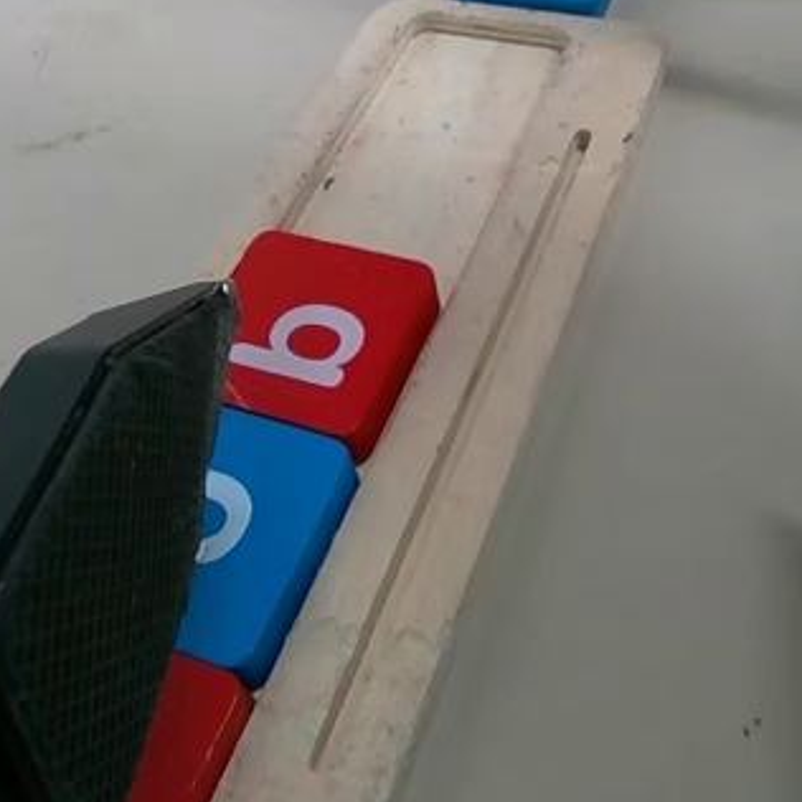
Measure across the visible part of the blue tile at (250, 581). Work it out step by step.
Physical span ~ 3.1 cm
Edge pixels: (226, 668), (295, 426)
Span in pixels = sqrt((295 - 226)**2 + (668 - 426)**2) = 252 px
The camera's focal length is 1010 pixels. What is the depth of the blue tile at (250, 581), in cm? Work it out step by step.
Depth = focal length * physical span / span in pixels = 1010 * 3.1 / 252 = 12.4 cm
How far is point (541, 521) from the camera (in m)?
0.132
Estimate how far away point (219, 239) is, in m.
0.172
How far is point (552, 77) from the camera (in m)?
0.192
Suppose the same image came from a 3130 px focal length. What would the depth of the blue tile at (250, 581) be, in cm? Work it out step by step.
Depth = focal length * physical span / span in pixels = 3130 * 3.1 / 252 = 38.5 cm
